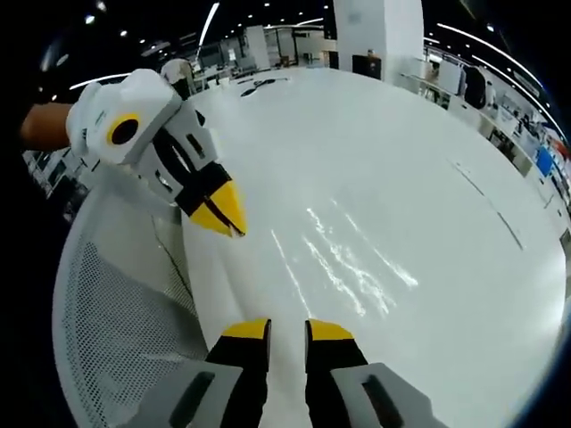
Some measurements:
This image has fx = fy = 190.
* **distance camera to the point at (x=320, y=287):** 0.199 meters
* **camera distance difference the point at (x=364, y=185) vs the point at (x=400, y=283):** 0.094 meters
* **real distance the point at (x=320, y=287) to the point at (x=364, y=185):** 0.181 meters
